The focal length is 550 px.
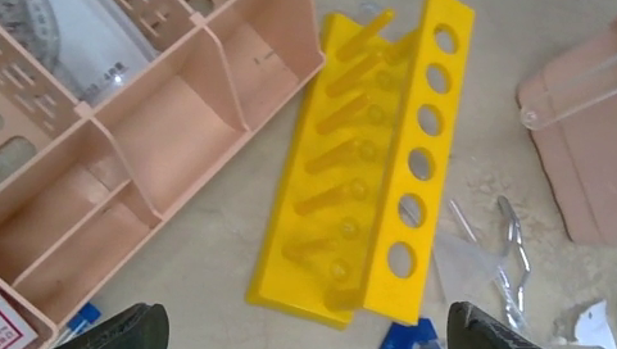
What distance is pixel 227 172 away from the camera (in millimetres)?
385

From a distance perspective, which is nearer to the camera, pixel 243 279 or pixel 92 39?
pixel 92 39

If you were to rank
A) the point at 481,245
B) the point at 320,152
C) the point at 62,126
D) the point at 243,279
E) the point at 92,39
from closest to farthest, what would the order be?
the point at 62,126 < the point at 92,39 < the point at 243,279 < the point at 320,152 < the point at 481,245

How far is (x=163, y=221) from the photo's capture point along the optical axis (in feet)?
1.04

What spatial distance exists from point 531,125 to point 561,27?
14.1cm

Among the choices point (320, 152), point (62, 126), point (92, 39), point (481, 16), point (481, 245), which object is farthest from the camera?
point (481, 16)

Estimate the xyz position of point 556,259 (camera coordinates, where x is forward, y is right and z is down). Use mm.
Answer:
(507, 235, 81)

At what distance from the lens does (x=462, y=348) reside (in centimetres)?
12.8

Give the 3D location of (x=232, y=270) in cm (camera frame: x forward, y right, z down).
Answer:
(37.0, -5.1, 6.5)

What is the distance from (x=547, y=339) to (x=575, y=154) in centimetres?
16.8

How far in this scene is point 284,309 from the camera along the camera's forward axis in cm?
37.5

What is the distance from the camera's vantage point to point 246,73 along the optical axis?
1.335ft

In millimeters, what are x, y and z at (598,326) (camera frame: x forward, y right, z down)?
(508, 281, 147)

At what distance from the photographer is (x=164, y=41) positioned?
337mm

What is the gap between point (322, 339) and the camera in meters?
0.39

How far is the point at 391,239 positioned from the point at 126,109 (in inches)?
6.67

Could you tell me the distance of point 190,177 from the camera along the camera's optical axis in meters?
0.34

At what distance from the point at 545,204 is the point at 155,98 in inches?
14.62

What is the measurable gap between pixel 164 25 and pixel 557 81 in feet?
1.09

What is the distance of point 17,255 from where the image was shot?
0.31 m

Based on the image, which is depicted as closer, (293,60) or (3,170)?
(3,170)

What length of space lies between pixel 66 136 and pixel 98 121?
0.64 inches

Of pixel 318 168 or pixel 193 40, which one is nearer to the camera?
pixel 193 40
